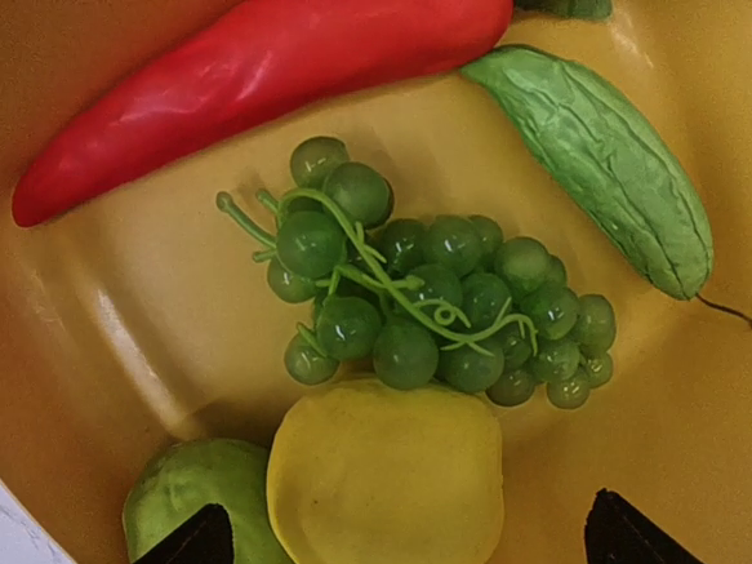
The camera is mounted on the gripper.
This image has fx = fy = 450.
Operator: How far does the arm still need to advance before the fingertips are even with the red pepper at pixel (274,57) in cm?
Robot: 5.6 cm.
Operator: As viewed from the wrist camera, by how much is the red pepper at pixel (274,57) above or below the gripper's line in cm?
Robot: 10.2 cm up.
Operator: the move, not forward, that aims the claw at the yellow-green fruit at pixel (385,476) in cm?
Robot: 0.5 cm to the left / 0.2 cm up.
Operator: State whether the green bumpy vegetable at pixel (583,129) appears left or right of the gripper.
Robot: Right.
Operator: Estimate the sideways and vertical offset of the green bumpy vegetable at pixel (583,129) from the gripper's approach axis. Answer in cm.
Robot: 5.5 cm to the right / 8.3 cm up.
